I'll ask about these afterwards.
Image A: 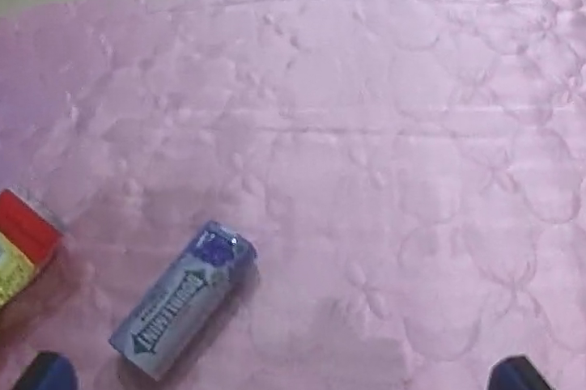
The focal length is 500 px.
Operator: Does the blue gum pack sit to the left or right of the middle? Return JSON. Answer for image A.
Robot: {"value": "left"}
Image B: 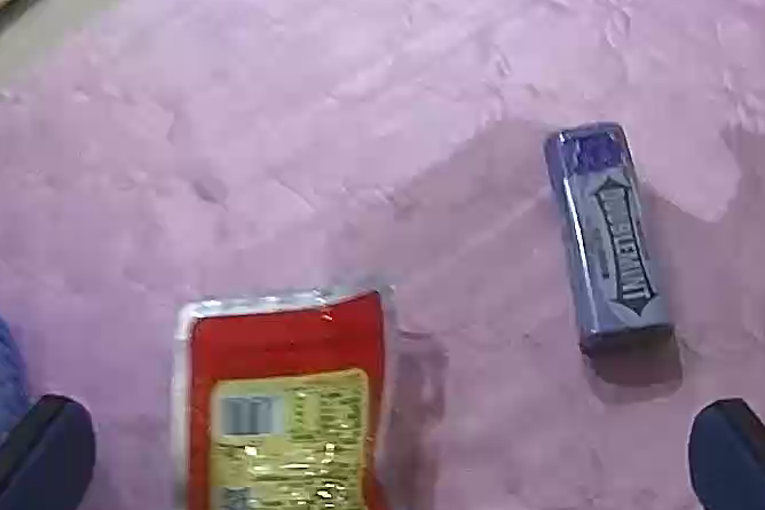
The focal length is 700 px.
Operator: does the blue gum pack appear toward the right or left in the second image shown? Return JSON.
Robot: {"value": "right"}
